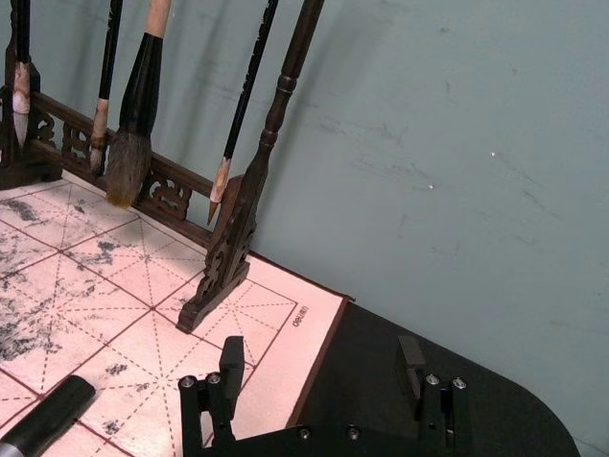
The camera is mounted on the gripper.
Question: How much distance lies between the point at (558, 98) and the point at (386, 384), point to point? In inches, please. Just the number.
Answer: 11

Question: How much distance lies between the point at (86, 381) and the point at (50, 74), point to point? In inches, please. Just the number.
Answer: 16

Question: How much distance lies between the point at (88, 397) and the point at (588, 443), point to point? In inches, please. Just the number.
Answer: 20

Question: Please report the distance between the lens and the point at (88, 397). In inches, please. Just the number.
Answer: 9

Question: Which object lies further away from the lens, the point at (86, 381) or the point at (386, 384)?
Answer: point at (386, 384)

